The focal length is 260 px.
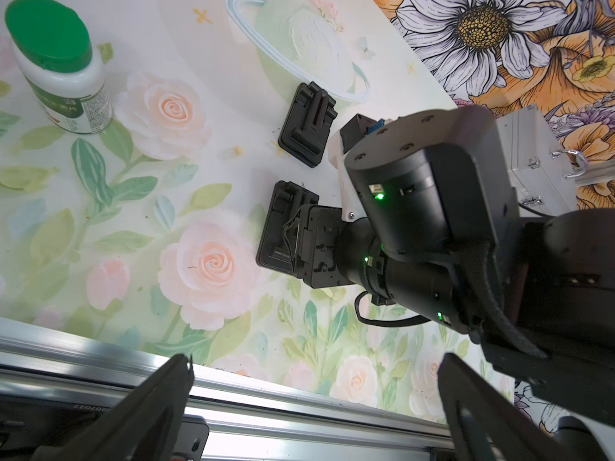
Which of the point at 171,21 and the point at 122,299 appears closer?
the point at 122,299

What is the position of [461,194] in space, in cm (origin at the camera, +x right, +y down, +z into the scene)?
(7.0, -1.6, 11.4)

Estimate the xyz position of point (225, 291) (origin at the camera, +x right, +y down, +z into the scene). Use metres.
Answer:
(-0.097, 0.067, 0.312)

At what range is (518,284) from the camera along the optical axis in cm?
13.2

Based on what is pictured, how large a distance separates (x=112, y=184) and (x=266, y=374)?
0.26 m

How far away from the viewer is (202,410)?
0.29 m

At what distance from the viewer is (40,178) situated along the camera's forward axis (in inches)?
9.48

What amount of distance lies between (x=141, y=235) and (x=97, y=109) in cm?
11.4

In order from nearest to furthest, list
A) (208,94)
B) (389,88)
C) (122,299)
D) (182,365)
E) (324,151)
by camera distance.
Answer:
(182,365) → (122,299) → (208,94) → (324,151) → (389,88)

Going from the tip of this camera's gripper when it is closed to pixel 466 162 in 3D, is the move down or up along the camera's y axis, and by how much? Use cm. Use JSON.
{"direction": "up", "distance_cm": 7.4}

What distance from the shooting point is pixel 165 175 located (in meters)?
0.29

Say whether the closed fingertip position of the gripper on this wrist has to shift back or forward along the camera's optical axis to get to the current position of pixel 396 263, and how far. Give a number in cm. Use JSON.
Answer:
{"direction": "forward", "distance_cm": 8.2}

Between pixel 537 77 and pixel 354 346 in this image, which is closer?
pixel 354 346

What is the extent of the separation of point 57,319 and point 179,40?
30.9 centimetres

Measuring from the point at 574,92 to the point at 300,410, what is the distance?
0.85 meters

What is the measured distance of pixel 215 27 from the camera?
0.34m

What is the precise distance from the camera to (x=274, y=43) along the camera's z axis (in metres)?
0.39

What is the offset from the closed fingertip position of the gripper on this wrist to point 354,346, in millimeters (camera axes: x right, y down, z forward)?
(70, 119, 304)

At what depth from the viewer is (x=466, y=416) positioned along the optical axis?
85mm

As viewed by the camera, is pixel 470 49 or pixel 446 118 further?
pixel 470 49

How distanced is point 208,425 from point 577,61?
2.923 ft

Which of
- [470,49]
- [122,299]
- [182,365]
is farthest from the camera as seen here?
[470,49]

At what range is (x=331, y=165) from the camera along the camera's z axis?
0.42 meters

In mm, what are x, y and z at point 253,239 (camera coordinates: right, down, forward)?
(-70, 10, 337)

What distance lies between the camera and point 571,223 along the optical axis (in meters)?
0.13

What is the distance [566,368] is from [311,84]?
1.309 ft

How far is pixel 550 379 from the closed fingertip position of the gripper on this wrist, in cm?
10.5
